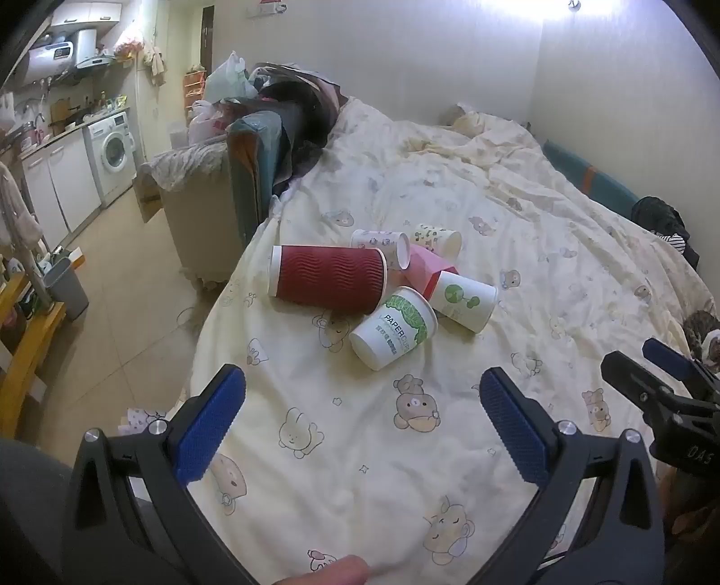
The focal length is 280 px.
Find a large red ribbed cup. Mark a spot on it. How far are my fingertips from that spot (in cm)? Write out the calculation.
Where the fingertips would meet: at (361, 361), depth ~ 13.1 cm
Large red ribbed cup: at (346, 281), depth ~ 30.9 cm
Forward = object depth - fingertip depth = 30.9 - 13.1 = 17.8 cm
Right of the fingertips ~ -1.7 cm
Down from the fingertips ~ -4.3 cm
Total distance = sqrt(forward**2 + right**2 + down**2) = sqrt(17.8**2 + (-1.7)**2 + (-4.3)**2) = 18.4 cm
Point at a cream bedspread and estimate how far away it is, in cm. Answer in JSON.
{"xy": [318, 478], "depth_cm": 19.1}
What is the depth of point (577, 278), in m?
0.47
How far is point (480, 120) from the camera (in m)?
1.16
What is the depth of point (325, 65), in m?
1.19
